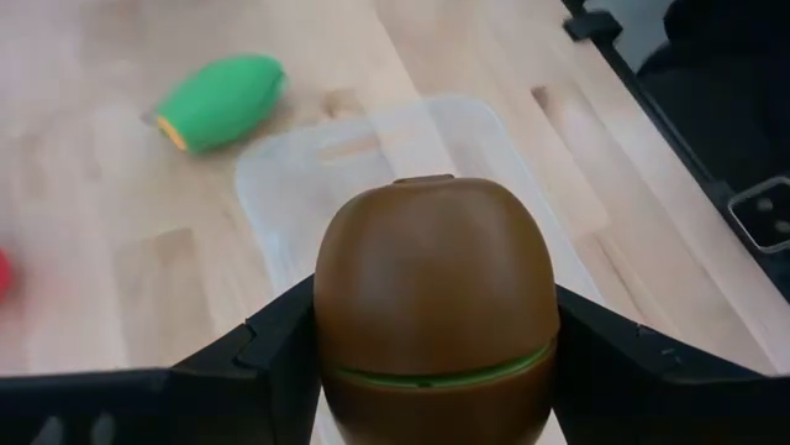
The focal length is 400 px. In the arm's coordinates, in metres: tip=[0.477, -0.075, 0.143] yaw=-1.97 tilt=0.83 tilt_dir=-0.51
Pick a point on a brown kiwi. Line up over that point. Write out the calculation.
Brown kiwi: pixel (430, 272)
Spot straight below the gripper: (435, 296)
Error right in the picture ≈ -0.009 m
Error up in the picture ≈ -0.009 m (measured in the arm's xy plane; from this camera angle, the point appears above the landing spot)
Picture right, in the arm's axes = (cos(yaw), sin(yaw)) = (cos(-1.97), sin(-1.97)) = (-0.389, -0.921)
Picture up, in the arm's axes = (-sin(yaw), cos(yaw)) = (0.921, -0.389)
Move = error right × picture right + error up × picture up = -0.009 × (-0.389, -0.921) + (-0.009) × (0.921, -0.389) = (-0.005, 0.012) m
Target = tip + move = (0.477, -0.075) + (-0.005, 0.012) = (0.472, -0.063) m
Length of the move = √((-0.005)² + 0.012²) = 0.013 m
Already lined up (within 0.02 m)? 0.013 < 0.02, so yes
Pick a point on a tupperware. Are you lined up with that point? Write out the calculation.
Tupperware: pixel (407, 147)
Spot straight below the gripper: (435, 296)
Error right in the picture ≈ 0.012 m (measured in the arm's xy plane; from this camera angle, the point appears left of the landing spot)
Error up in the picture ≈ 0.153 m
Picture right, in the arm's axes = (cos(yaw), sin(yaw)) = (cos(-1.97), sin(-1.97)) = (-0.389, -0.921)
Picture up, in the arm's axes = (-sin(yaw), cos(yaw)) = (0.921, -0.389)
Move = error right × picture right + error up × picture up = 0.012 × (-0.389, -0.921) + 0.153 × (0.921, -0.389) = (0.136, -0.071) m
Target = tip + move = (0.477, -0.075) + (0.136, -0.071) = (0.613, -0.146) m
Length of the move = √(0.136² + (-0.071)²) = 0.153 m
Lined up (within 0.02 m)? 0.153 ≥ 0.02, so no
